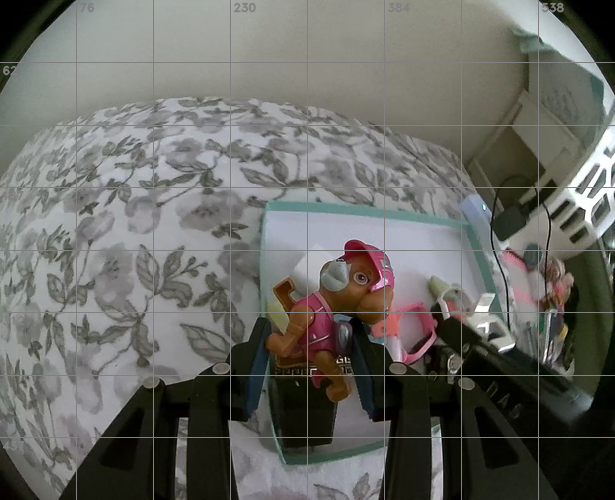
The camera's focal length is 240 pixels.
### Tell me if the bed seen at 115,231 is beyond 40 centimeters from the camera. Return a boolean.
false

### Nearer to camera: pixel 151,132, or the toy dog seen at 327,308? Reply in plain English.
Should be the toy dog seen at 327,308.

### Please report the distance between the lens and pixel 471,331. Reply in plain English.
I'd say 12.1 centimeters.

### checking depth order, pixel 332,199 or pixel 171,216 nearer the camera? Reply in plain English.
I'd say pixel 171,216.

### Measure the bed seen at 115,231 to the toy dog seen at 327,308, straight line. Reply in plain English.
My estimate is 25.3 centimeters.

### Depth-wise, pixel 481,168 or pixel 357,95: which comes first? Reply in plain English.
Looks like pixel 357,95.

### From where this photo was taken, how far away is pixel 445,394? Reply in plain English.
Pixel 445,394 sits about 6.3 centimeters away.

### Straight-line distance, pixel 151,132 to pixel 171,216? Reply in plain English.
The distance is about 20.8 centimeters.

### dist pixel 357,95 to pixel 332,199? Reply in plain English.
About 31.2 centimeters, straight-line.

